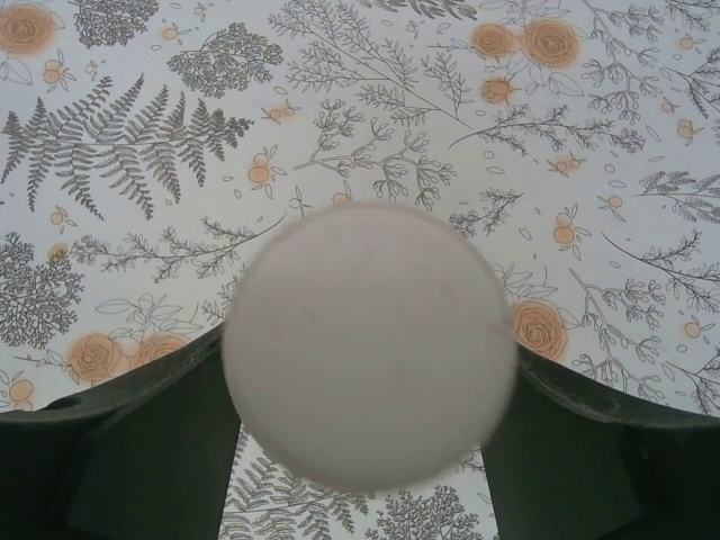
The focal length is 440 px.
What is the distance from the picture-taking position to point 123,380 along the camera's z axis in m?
0.090

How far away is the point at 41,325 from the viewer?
0.255 m

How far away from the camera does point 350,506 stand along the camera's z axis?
23.9 cm

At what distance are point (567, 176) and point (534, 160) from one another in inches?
0.91

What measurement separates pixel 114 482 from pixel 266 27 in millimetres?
310

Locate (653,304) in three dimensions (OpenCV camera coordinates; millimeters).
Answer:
(177, 22, 268)

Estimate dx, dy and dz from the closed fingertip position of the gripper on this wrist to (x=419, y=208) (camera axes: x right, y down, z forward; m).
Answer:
(0.037, -0.056, 0.128)

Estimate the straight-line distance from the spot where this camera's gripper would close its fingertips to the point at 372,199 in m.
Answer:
0.143

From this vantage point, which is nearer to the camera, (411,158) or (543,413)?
(543,413)

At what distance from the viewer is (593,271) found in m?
0.271

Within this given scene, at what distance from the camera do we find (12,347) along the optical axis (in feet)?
0.827

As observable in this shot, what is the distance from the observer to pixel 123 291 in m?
0.261

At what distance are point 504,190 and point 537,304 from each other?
7.4 cm

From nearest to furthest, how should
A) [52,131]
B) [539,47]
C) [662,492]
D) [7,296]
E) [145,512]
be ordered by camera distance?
1. [662,492]
2. [145,512]
3. [7,296]
4. [52,131]
5. [539,47]

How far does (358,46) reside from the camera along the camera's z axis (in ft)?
0.990

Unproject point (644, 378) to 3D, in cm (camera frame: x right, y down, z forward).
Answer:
(16.5, 6.5, 25.7)

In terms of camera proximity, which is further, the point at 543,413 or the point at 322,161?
the point at 322,161

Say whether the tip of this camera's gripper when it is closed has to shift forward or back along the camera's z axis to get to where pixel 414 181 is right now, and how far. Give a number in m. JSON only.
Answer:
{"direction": "forward", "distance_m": 0.132}

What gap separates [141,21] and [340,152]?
169 millimetres

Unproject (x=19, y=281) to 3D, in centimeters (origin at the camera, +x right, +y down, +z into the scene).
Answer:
(-20.3, 0.8, 26.0)

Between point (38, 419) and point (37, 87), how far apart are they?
319 mm

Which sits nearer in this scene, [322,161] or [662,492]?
[662,492]

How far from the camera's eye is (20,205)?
270mm

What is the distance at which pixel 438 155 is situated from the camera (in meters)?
0.285

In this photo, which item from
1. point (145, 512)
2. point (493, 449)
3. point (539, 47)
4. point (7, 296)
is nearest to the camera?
point (145, 512)

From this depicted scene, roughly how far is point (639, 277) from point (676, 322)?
34 mm

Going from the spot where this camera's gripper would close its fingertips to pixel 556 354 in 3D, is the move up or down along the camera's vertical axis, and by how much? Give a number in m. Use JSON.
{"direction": "down", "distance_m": 0.032}
